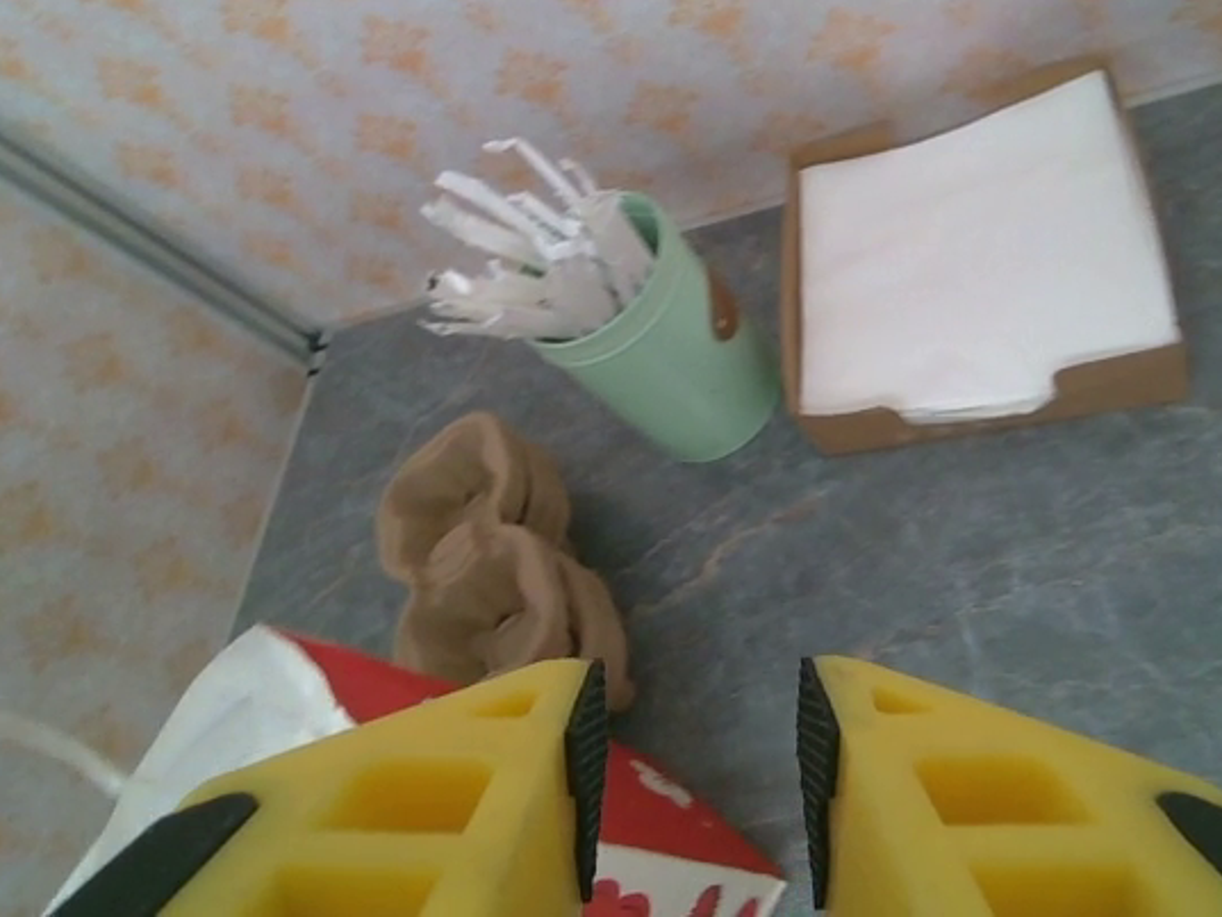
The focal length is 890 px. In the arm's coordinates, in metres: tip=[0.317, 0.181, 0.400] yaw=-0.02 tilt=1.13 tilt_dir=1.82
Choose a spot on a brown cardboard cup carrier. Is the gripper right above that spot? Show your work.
Brown cardboard cup carrier: pixel (501, 556)
Spot straight below the gripper: (1143, 904)
Offset right in the picture ≈ -0.283 m
Offset up in the picture ≈ 0.172 m
Picture right, in the arm's axes = (cos(yaw), sin(yaw)) = (cos(-0.02), sin(-0.02)) = (1.000, -0.020)
Picture up, in the arm's axes = (-sin(yaw), cos(yaw)) = (0.020, 1.000)
Move = offset right × picture right + offset up × picture up = -0.283 × (1.000, -0.020) + 0.172 × (0.020, 1.000) = (-0.280, 0.178) m
Goal = tip + move = (0.317, 0.181) + (-0.280, 0.178) = (0.037, 0.359) m
Length of the move = √((-0.280)² + 0.178²) = 0.332 m
Lined up (within 0.02 m)? 0.332 ≥ 0.02, so no
